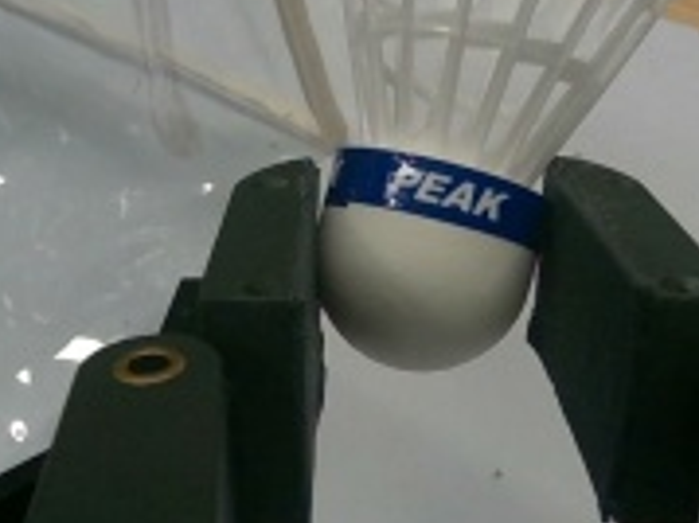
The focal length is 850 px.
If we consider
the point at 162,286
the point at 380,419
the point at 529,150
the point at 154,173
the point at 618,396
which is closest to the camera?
the point at 618,396

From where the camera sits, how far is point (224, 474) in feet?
0.21

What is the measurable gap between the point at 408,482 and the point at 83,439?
0.17 metres

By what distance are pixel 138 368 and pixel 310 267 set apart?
2.1cm

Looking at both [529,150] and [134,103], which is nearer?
[529,150]

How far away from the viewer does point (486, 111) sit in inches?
3.99

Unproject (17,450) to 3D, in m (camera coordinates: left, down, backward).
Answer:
(0.093, 0.053, -0.240)

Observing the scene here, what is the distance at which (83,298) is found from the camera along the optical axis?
0.27 meters

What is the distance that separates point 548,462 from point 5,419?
6.06 inches

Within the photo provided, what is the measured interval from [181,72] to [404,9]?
0.799 ft

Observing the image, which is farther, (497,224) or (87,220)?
(87,220)

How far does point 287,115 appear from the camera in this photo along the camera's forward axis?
12.09 inches

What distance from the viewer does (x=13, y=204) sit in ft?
0.98

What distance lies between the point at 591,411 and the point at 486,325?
0.02 m

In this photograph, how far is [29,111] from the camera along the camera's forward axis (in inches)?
13.05

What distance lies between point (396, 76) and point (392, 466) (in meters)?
0.15

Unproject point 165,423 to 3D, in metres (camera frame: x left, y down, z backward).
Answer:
(0.015, 0.013, -0.068)

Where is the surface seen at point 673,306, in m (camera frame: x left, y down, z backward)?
(-0.030, 0.004, -0.077)

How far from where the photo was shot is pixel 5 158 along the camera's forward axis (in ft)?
1.04

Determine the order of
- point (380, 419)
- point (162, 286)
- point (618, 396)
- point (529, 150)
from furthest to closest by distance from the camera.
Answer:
point (162, 286) → point (380, 419) → point (529, 150) → point (618, 396)

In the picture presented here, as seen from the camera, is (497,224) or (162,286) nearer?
(497,224)

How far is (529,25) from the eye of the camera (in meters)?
0.10

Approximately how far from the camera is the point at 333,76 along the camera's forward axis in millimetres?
325
